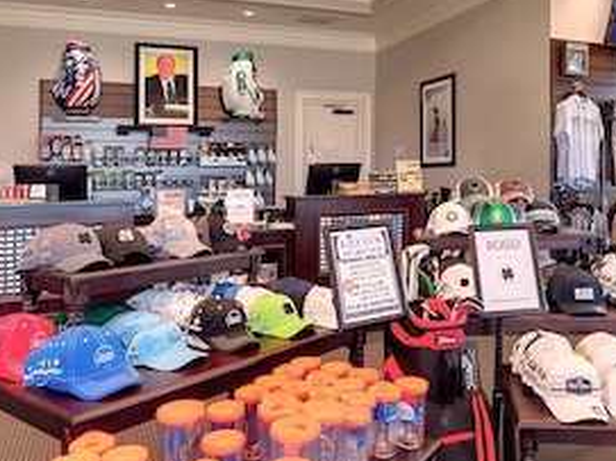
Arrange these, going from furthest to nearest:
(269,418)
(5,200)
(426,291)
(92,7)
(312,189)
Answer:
(92,7) > (312,189) > (5,200) > (426,291) > (269,418)

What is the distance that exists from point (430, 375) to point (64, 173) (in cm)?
325

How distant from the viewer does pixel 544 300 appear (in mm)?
2214

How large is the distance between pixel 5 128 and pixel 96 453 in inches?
247

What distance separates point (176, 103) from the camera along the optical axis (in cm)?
704

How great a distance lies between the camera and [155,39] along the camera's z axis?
698 cm

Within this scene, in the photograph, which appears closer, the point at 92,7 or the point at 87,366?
the point at 87,366

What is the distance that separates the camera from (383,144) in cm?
798

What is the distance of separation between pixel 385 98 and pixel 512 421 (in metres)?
6.26

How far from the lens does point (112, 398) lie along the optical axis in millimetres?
1481

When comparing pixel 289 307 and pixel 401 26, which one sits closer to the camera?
pixel 289 307

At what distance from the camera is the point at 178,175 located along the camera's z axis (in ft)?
23.7

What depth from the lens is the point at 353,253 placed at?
188cm

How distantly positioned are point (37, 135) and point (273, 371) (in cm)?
597

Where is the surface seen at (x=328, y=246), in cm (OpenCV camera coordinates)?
(6, 4, 186)

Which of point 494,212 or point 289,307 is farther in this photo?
point 494,212

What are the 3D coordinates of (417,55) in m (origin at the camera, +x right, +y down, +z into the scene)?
(1.29, -2.08, 7.06)

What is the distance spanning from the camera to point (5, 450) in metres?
2.99

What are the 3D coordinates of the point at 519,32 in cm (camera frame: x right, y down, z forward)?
(193, -181, 542)

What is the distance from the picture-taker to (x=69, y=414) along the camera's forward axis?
1369 mm

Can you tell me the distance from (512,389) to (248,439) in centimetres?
92

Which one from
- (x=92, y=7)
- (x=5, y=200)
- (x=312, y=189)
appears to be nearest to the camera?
(x=5, y=200)

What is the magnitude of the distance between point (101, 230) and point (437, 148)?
504 centimetres
